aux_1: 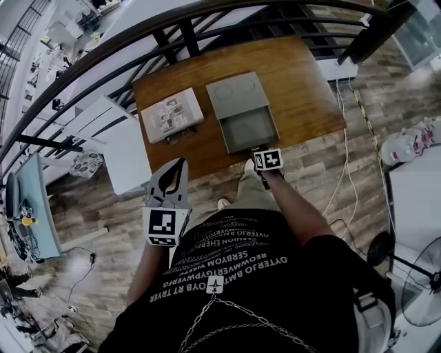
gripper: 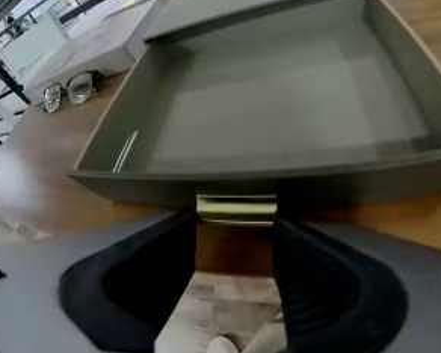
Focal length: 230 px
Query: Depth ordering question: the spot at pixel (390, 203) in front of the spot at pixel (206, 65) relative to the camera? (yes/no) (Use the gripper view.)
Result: yes
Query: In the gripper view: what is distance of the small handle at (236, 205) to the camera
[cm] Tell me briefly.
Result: 9.2 centimeters from the camera.
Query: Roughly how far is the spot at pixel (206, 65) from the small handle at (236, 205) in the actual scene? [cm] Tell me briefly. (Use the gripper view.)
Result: Close to 17.6 centimeters.
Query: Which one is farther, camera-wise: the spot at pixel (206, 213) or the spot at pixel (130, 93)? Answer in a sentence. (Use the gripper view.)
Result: The spot at pixel (130, 93) lies farther out.
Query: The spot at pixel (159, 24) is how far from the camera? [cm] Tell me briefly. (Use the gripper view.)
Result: 21.0 centimeters.
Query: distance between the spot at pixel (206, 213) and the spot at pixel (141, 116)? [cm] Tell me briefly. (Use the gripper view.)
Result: About 14.4 centimeters apart.
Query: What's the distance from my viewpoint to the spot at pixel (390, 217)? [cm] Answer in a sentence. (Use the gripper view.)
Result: The depth is 8.7 centimeters.
